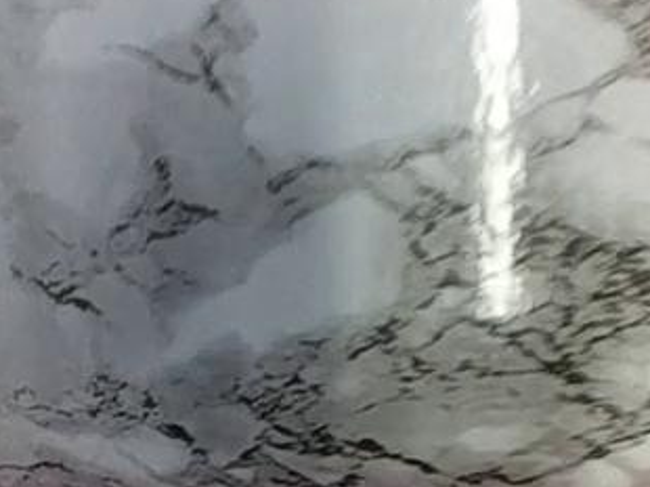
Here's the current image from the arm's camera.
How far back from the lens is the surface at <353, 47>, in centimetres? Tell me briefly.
10.2 centimeters, roughly.

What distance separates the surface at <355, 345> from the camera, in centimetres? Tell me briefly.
Somewhere near 10.8 centimeters.

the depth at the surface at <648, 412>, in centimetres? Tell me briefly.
That's 10.6 centimeters.

